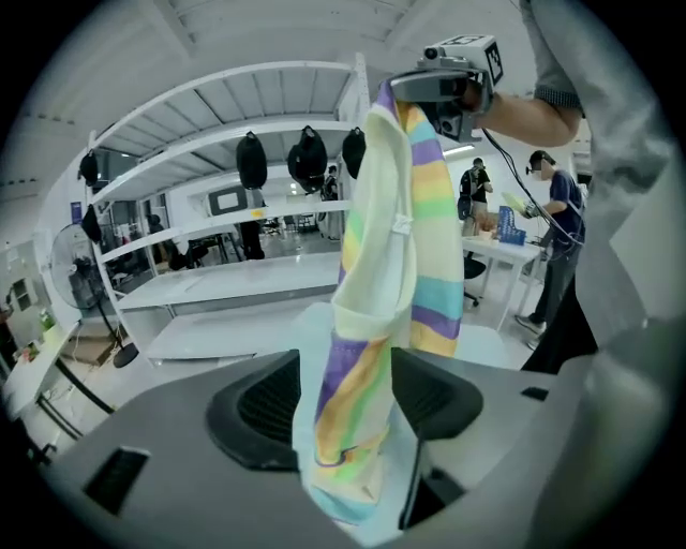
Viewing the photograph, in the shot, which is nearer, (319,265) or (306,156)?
(306,156)

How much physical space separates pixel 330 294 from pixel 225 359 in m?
1.111

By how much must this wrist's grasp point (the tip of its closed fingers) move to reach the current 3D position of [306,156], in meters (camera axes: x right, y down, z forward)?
(-0.171, -0.566, 0.493)

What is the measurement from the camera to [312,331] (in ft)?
1.467

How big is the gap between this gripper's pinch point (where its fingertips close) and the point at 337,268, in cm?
96.4

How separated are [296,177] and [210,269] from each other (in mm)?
1096

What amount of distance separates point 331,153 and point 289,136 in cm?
45.4

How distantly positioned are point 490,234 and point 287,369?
152.2 centimetres

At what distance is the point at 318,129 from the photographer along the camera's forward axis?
0.627 metres

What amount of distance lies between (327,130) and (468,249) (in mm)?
1249

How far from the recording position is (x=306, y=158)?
0.609 m

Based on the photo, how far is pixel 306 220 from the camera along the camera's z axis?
5.346 m

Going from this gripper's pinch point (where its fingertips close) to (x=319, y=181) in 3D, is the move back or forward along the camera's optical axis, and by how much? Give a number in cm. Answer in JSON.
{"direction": "forward", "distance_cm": 60.0}

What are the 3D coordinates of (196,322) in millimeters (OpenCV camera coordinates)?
(-1388, 464, 1177)

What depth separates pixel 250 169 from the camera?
0.581m

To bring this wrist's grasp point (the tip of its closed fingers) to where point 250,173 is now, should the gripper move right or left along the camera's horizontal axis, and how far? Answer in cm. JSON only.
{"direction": "left", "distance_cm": 42.4}

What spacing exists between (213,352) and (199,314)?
0.680 meters

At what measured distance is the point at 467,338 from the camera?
1.175ft

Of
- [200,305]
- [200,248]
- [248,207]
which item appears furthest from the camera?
[200,248]

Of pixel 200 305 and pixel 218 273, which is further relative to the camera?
pixel 200 305

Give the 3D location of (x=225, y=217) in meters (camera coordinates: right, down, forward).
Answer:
(-0.576, -0.275, 0.662)

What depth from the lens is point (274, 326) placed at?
3.879ft

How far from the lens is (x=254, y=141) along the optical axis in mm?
525

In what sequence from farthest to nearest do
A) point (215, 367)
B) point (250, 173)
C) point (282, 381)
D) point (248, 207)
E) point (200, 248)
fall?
point (200, 248) → point (215, 367) → point (248, 207) → point (250, 173) → point (282, 381)

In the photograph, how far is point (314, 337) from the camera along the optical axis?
42.6cm

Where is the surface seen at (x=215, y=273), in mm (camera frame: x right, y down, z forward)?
(-959, 6, 1029)
